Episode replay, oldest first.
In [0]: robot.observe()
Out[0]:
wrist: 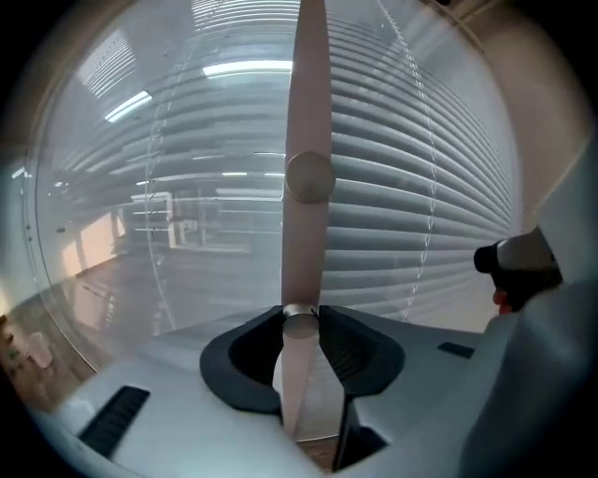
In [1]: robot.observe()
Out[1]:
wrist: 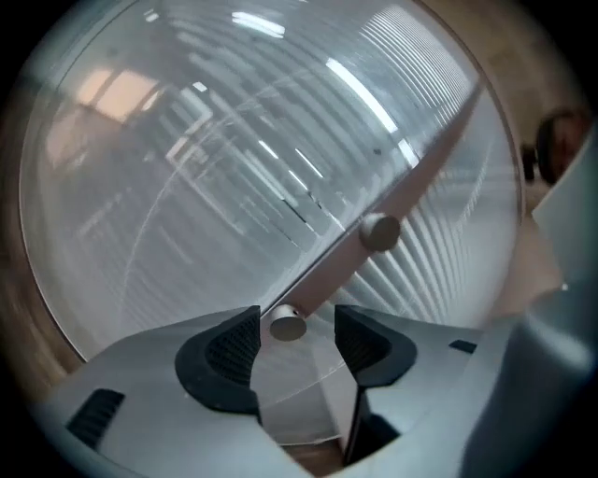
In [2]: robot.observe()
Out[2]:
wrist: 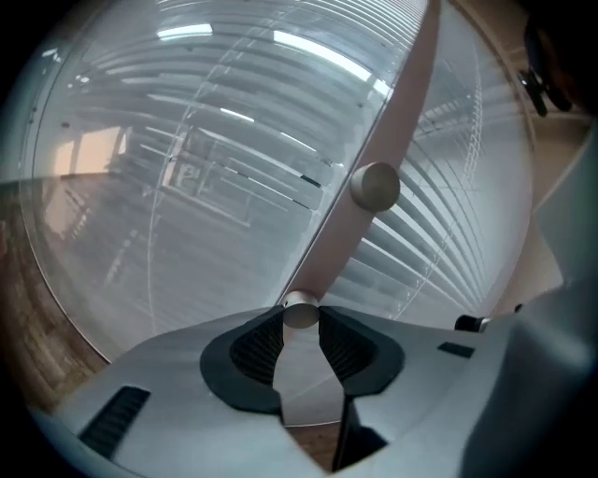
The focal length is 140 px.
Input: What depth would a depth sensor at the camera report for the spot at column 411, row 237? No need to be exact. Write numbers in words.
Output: Thirteen centimetres.
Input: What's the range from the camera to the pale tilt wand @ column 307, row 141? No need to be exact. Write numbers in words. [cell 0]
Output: Nine centimetres.
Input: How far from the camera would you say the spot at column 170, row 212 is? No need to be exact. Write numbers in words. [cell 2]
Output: Eleven centimetres.
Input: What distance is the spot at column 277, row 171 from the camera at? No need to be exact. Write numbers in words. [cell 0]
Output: Eleven centimetres.
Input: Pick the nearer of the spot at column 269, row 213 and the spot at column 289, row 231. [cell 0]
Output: The spot at column 289, row 231.
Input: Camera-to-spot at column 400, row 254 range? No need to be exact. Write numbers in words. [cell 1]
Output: Fourteen centimetres.
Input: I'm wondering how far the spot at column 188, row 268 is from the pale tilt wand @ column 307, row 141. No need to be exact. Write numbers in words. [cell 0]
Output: Fifteen centimetres.
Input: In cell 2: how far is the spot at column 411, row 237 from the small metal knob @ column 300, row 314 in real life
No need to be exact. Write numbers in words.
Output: Fourteen centimetres.
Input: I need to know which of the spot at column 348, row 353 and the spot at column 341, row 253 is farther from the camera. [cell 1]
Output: The spot at column 341, row 253.
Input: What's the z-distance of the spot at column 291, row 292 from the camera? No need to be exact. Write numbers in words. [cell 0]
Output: Ten centimetres.
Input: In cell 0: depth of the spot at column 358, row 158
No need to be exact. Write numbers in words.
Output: Twelve centimetres.
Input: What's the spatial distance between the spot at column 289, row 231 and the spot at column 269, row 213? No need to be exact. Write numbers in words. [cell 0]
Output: Three centimetres.
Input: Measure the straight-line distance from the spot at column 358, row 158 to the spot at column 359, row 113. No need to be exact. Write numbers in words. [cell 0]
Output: Five centimetres.
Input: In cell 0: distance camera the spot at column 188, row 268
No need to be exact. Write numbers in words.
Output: Twelve centimetres.
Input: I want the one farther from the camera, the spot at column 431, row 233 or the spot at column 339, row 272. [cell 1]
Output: The spot at column 431, row 233.
